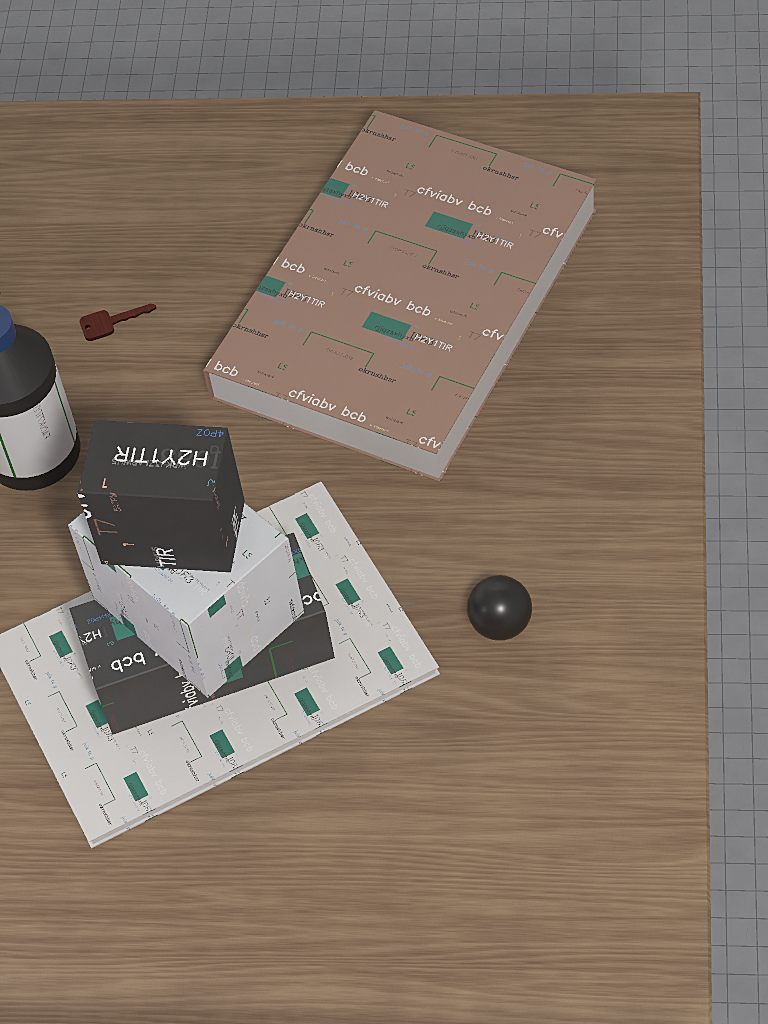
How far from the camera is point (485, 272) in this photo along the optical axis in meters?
1.60

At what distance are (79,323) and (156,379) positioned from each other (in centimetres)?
7.6

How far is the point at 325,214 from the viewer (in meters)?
1.64

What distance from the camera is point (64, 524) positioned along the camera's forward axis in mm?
1554

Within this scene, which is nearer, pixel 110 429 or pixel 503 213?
pixel 110 429

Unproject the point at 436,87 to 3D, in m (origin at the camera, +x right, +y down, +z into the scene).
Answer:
(0.064, -0.520, 2.953)

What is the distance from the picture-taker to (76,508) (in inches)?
61.44

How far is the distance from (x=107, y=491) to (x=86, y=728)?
0.22 meters

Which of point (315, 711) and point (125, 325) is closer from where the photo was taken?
point (315, 711)

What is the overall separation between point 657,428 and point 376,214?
0.25m

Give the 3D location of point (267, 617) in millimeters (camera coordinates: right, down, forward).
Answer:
(-67, 61, 1394)

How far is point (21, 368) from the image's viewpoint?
4.892 feet

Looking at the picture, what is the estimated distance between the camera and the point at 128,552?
1.34 m

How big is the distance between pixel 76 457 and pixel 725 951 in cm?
99.4

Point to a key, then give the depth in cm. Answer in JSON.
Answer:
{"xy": [106, 322], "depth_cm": 164.1}

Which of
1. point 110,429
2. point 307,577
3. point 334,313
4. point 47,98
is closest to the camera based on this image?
point 110,429

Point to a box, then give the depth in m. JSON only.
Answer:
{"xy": [162, 495], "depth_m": 1.292}

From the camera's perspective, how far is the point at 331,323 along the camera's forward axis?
1.59 meters

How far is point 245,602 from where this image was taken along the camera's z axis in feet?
4.47
